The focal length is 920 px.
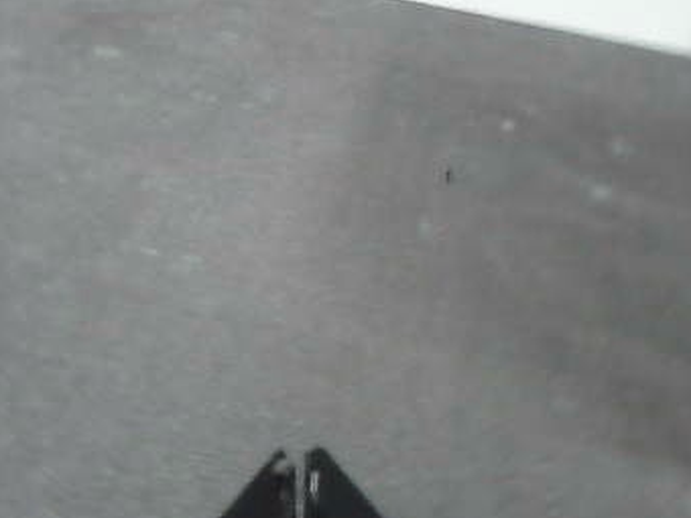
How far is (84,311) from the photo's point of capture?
1.079ft

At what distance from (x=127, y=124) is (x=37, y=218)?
98mm

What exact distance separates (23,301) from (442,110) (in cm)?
28.9

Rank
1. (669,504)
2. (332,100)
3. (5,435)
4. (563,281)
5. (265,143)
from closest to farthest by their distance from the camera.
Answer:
1. (5,435)
2. (669,504)
3. (563,281)
4. (265,143)
5. (332,100)

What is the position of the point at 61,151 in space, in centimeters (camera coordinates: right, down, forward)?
(-13.2, -5.0, 42.4)

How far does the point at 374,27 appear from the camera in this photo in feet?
2.102

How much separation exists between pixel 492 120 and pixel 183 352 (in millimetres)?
281

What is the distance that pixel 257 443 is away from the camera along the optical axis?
0.948 feet

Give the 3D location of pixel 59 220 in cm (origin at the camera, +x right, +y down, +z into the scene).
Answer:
(-11.8, -1.6, 37.6)

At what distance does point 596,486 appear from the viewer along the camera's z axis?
30.0 cm

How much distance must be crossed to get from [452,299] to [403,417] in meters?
0.077

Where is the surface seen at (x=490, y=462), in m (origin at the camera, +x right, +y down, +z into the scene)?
(0.047, 0.066, 0.301)

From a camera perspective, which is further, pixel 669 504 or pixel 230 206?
pixel 230 206

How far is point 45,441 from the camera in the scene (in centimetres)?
27.5

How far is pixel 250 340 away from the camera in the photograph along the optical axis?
331 millimetres

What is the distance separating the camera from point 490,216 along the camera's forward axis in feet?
1.442

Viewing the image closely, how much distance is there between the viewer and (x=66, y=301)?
1.092ft

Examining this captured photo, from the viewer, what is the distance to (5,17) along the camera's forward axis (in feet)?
1.808

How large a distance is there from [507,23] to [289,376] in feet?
1.478

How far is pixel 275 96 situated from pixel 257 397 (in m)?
0.252

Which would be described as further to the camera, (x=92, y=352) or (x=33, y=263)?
(x=33, y=263)

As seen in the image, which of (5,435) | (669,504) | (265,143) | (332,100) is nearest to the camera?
(5,435)
